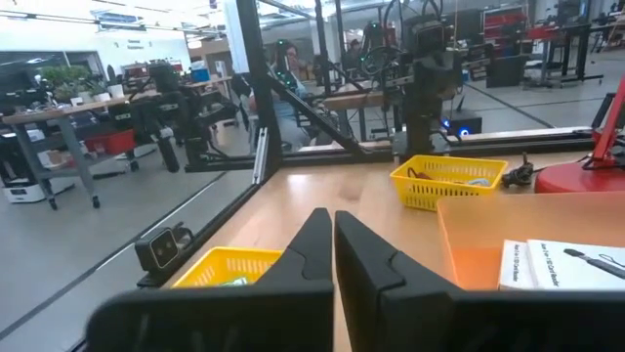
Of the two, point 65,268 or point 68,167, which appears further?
point 68,167

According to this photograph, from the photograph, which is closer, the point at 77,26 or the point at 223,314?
the point at 223,314

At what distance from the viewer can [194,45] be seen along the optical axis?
4.78 m

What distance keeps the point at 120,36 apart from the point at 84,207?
2.57m

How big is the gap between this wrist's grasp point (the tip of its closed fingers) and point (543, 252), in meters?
0.31

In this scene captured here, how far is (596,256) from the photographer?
0.30 meters

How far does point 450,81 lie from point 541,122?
3355 millimetres

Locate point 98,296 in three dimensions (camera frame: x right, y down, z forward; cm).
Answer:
(-125.3, 70.7, 184.9)

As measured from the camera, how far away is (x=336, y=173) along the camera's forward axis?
2.403 feet

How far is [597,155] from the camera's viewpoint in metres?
0.45

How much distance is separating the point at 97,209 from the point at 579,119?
15.938 feet

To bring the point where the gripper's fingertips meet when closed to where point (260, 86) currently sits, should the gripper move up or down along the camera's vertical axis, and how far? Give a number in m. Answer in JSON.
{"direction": "up", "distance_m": 0.235}

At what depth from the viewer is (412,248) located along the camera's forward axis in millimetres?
416

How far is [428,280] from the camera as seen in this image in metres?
0.06

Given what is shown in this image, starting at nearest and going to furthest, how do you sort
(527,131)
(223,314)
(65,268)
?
(223,314) → (527,131) → (65,268)

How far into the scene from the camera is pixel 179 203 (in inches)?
118.59

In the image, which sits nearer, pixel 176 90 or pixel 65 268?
pixel 176 90

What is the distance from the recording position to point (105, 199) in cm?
340.8

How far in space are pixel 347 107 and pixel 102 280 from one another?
191.8 centimetres

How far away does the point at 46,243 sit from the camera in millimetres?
2598

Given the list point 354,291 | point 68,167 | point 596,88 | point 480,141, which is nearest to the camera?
point 354,291

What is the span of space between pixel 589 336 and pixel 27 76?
503.5 cm

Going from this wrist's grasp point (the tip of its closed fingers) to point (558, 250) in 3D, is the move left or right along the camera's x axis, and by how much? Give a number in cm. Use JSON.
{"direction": "right", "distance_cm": 23.7}

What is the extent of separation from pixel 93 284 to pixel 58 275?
1.181ft

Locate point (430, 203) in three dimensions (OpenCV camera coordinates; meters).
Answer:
(0.183, 0.043, 0.491)

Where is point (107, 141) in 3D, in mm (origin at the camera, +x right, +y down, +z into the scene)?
(-2230, -380, 3457)

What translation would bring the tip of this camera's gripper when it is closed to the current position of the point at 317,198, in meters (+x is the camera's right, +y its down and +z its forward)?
(0.001, 0.024, 0.505)
